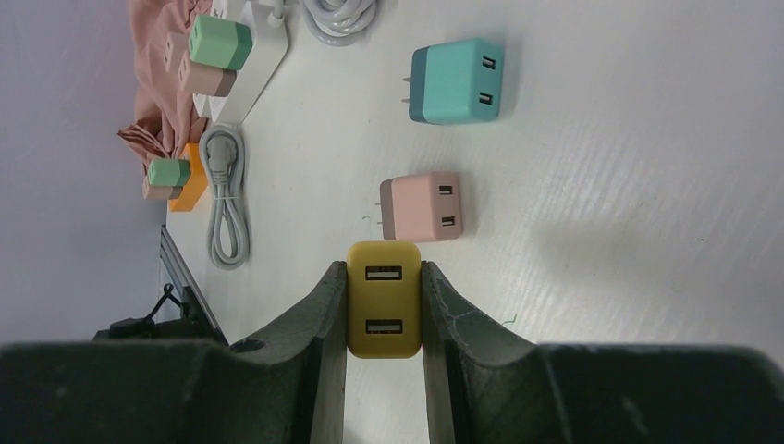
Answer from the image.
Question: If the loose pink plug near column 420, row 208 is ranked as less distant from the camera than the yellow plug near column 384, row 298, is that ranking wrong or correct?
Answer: wrong

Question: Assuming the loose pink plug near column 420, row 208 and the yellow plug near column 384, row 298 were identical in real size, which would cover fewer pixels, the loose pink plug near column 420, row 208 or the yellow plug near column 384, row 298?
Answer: the loose pink plug

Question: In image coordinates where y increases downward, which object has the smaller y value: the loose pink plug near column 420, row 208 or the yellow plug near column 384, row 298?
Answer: the loose pink plug

